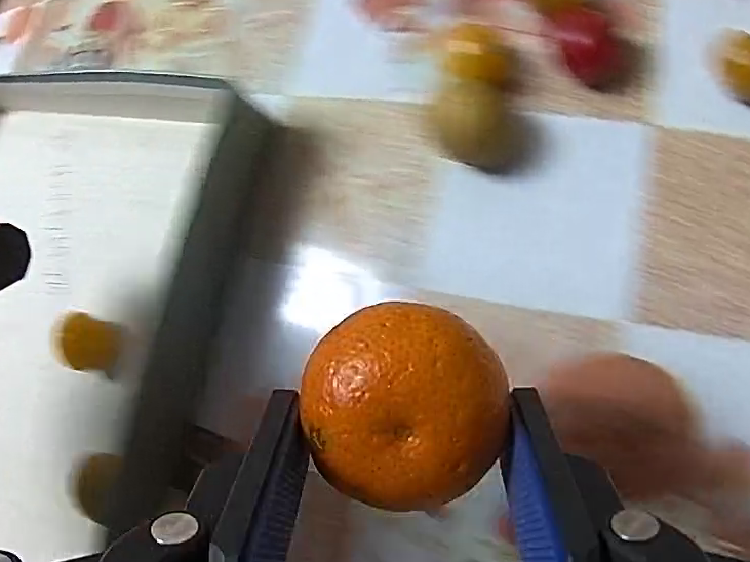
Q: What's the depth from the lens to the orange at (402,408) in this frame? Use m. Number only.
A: 0.103
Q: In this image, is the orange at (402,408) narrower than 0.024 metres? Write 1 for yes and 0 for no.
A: 0
